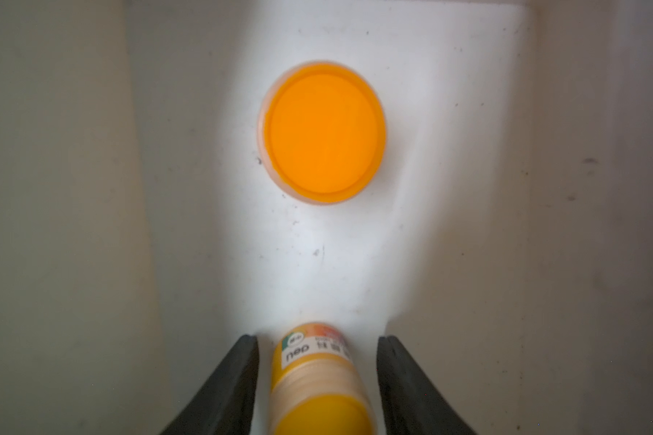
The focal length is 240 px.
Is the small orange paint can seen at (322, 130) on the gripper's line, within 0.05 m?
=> no
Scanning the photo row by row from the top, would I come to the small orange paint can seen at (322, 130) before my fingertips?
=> yes
